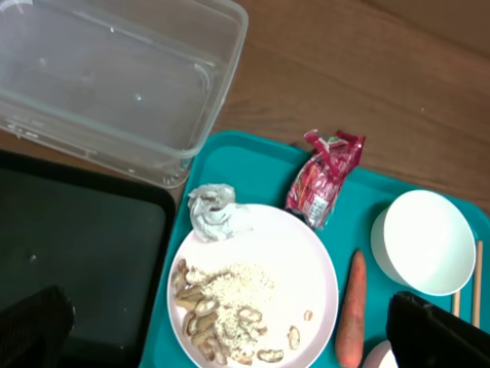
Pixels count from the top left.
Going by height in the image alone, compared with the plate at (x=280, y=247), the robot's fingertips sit lower.
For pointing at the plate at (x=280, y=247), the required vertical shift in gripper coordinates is down.
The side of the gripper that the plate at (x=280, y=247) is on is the right.
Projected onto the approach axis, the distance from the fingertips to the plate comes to 241 millimeters.
